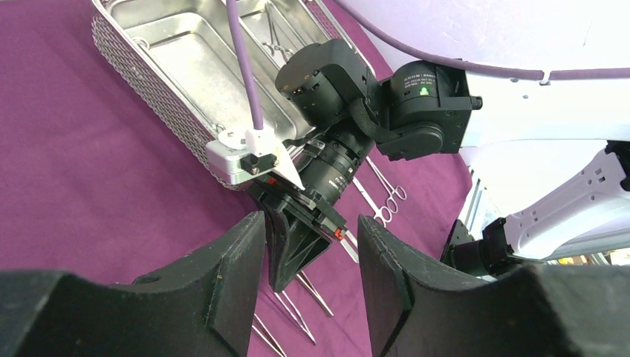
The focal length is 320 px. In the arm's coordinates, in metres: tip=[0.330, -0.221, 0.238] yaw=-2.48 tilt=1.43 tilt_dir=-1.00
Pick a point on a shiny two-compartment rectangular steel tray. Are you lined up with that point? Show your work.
Shiny two-compartment rectangular steel tray: pixel (163, 40)
Going straight down, the gripper lands at: (179, 294)
Offset right in the image ≈ -0.086 m
Offset up in the image ≈ 0.288 m
Image right, in the arm's axes = (cos(yaw), sin(yaw)) = (cos(-2.48), sin(-2.48)) = (-0.789, -0.614)
Image up, in the arm's axes = (-sin(yaw), cos(yaw)) = (0.614, -0.789)
Move = offset right × image right + offset up × image up = -0.086 × (-0.789, -0.614) + 0.288 × (0.614, -0.789) = (0.245, -0.174) m
Target = tip + move = (0.330, -0.221) + (0.245, -0.174) = (0.575, -0.395) m
Distance to move = √(0.245² + (-0.174)²) = 0.301 m
Lined up (within 0.02 m)? 0.301 ≥ 0.02, so no
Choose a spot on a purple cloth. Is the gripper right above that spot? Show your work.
Purple cloth: pixel (110, 193)
Going straight down, the gripper lands at: (179, 294)
Offset right in the image ≈ -0.083 m
Offset up in the image ≈ 0.081 m
Image right, in the arm's axes = (cos(yaw), sin(yaw)) = (cos(-2.48), sin(-2.48)) = (-0.789, -0.614)
Image up, in the arm's axes = (-sin(yaw), cos(yaw)) = (0.614, -0.789)
Move = offset right × image right + offset up × image up = -0.083 × (-0.789, -0.614) + 0.081 × (0.614, -0.789) = (0.115, -0.013) m
Target = tip + move = (0.330, -0.221) + (0.115, -0.013) = (0.445, -0.234) m
Distance to move = √(0.115² + (-0.013)²) = 0.116 m
Lined up (within 0.02 m)? 0.116 ≥ 0.02, so no
